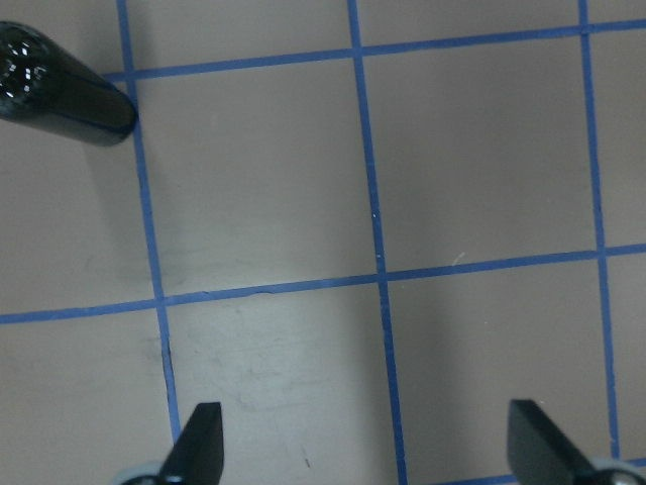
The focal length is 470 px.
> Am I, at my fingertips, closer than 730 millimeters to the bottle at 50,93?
Yes.
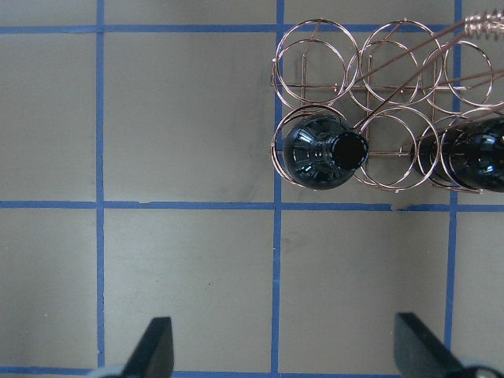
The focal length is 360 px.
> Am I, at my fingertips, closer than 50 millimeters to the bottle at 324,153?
No.
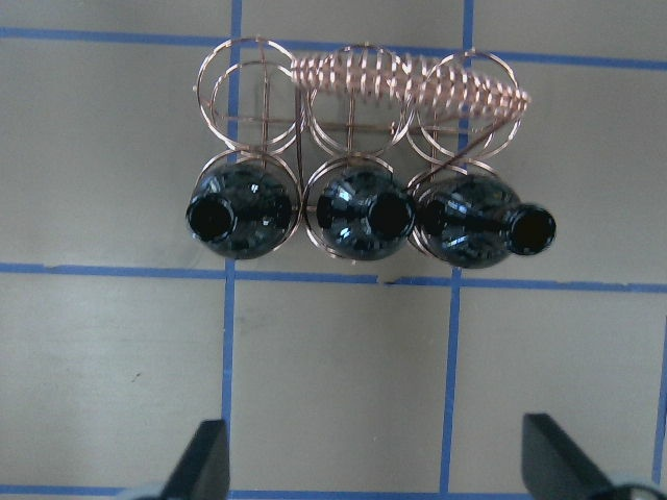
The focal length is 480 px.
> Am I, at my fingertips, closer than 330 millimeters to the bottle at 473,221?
Yes.
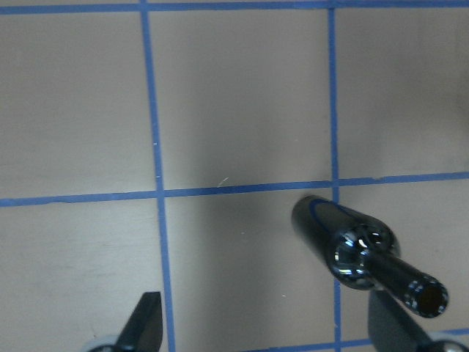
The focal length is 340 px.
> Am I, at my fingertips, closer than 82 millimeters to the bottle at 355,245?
No.
